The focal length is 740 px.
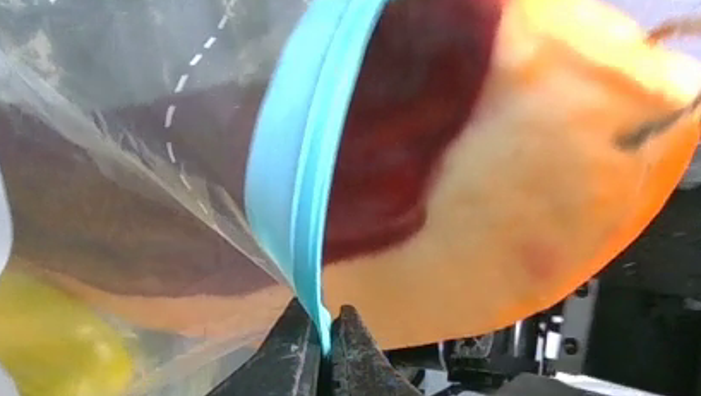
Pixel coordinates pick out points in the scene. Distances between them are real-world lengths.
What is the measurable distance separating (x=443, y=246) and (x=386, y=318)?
0.074ft

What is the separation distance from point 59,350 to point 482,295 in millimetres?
148

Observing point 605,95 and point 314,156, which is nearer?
point 314,156

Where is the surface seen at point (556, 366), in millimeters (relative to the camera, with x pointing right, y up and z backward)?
(70, -57, -253)

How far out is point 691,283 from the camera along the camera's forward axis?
234 millimetres

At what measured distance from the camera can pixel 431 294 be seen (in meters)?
0.17

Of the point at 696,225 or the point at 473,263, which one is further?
the point at 696,225

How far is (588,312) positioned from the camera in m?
0.25

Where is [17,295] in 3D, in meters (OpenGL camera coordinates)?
(-0.111, -0.033, -0.244)

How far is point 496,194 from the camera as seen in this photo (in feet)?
0.54

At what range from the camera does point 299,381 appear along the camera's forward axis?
9.5cm

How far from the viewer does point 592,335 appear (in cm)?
25.2

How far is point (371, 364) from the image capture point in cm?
10.0

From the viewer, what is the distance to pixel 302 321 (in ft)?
0.39

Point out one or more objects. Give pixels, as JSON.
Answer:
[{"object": "teal zipper", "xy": [333, 84]}]

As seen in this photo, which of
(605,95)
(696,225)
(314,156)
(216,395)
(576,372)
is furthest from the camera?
(576,372)

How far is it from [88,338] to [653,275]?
0.19 metres

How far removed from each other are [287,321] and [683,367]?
17.1 cm
